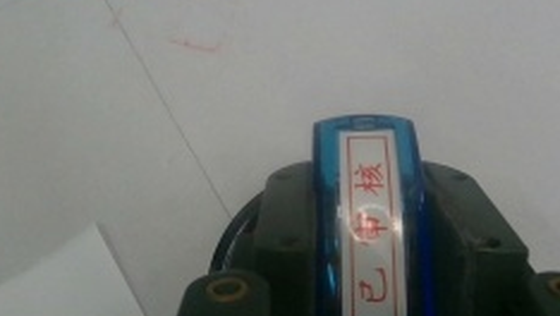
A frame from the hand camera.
> From this vantage point, how far off is point (422, 187)? Measure in mm.
I'd say 89 mm.
> Point (104, 51) vs point (329, 286), which is nearer the lens?
I'd say point (329, 286).
> Looking at this photo, what's the depth of point (355, 305)? Measure in mm.
Its depth is about 81 mm.
> How far would I have to move to get from point (355, 305) to point (329, 286) in a straight line? Measure in mm.
I get 5 mm.
> Looking at this photo, what's the depth of point (113, 211)? Measure in mm.
It's 166 mm away.
> Range to point (75, 94)? Measure in mm.
Estimated at 187 mm.
